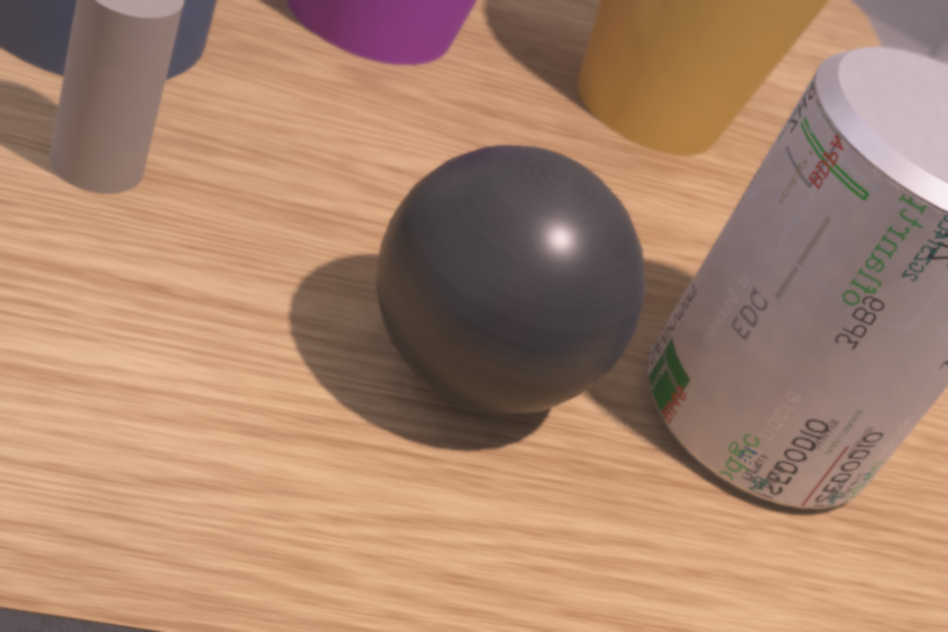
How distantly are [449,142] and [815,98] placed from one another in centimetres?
15.5

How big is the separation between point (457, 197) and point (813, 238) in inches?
3.45

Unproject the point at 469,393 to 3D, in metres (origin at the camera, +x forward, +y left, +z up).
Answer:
(0.340, 0.001, -0.019)

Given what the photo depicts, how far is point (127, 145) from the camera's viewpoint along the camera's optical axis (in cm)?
37.3

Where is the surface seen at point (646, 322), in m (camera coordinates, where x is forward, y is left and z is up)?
(0.424, -0.054, -0.002)

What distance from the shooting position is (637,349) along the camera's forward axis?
412 millimetres

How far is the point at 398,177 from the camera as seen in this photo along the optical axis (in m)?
0.435

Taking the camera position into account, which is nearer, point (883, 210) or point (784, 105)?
point (883, 210)

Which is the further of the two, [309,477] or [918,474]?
[918,474]

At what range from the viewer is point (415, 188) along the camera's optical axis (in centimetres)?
34.8

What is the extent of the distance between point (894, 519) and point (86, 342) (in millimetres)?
231

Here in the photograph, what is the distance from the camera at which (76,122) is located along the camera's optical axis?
0.367 meters

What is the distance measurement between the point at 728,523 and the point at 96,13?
21.3 centimetres

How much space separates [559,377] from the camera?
335 millimetres

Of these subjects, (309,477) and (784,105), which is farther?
(784,105)

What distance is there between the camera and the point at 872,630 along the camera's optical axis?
14.13 inches

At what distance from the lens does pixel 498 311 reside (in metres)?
0.323

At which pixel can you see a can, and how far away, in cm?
(822, 292), 33.6 cm
